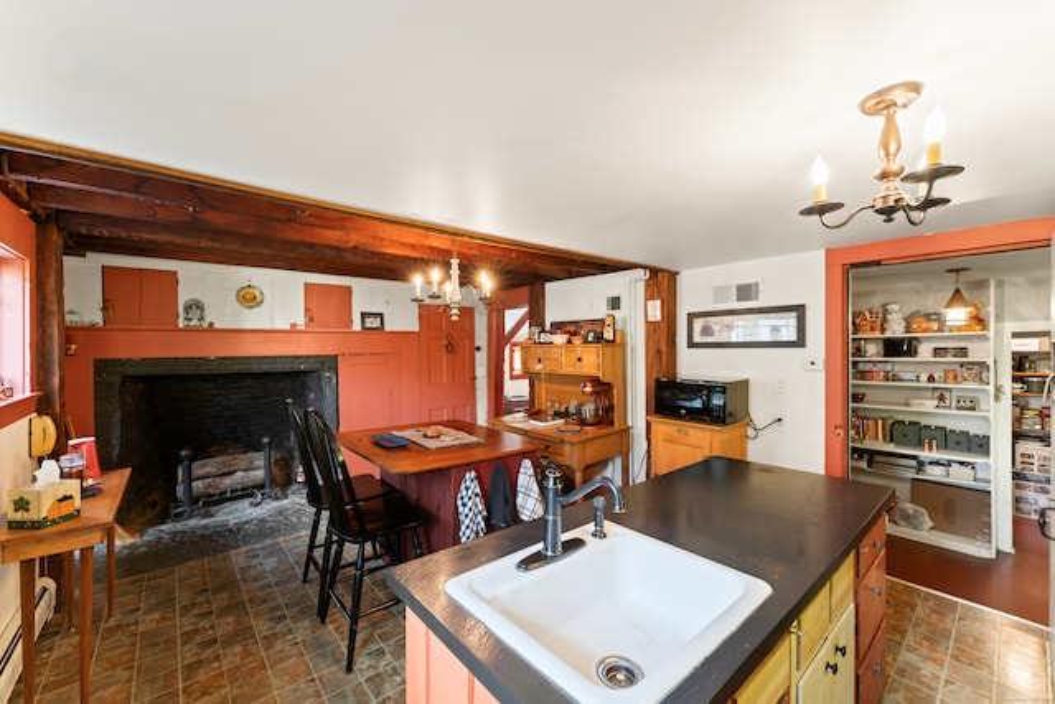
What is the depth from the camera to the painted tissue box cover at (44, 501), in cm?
158.6
